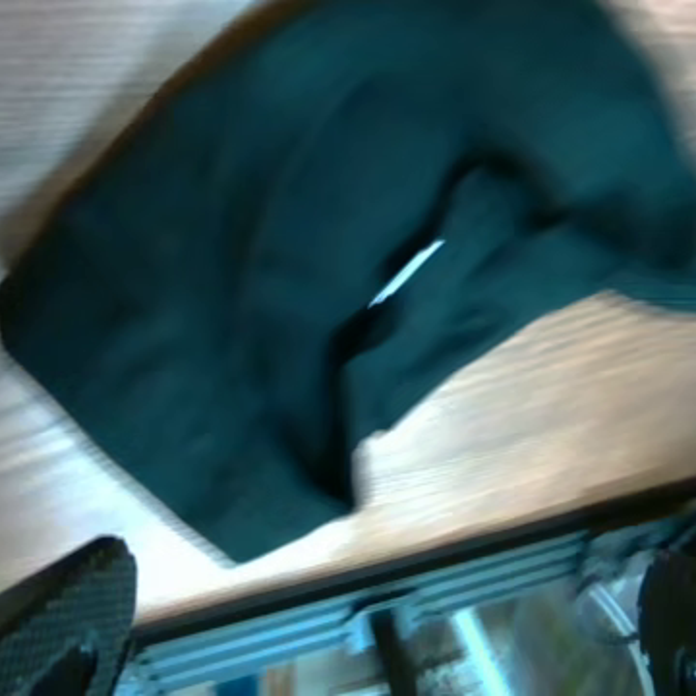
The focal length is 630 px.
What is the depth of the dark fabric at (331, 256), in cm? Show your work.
True span ≈ 26.9 cm
Endpoints: (62, 404), (654, 81)
Span in pixels = √((654 − 62)² + (404 − 81)²) = 674 px
Depth = focal length × true span ÷ span in pixels = 630 × 26.9 ÷ 674 = 25.1 cm
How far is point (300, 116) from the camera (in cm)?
22.3
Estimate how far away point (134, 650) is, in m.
0.375
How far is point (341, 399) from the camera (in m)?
0.268
